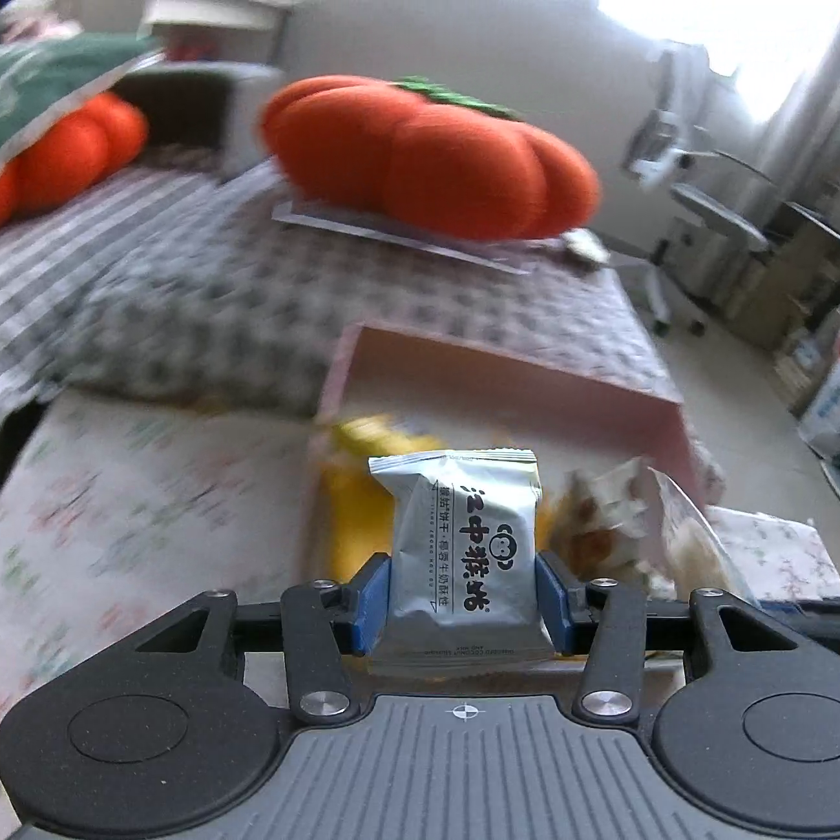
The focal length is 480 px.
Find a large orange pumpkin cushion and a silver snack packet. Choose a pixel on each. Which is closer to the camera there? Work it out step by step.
Large orange pumpkin cushion: at (442, 161), depth ≈ 33.4 cm
Silver snack packet: at (464, 599), depth ≈ 13.6 cm
Depths: 13.6 < 33.4
Closer: silver snack packet
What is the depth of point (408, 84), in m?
0.386
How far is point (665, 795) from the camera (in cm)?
4.2
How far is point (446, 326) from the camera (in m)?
0.349
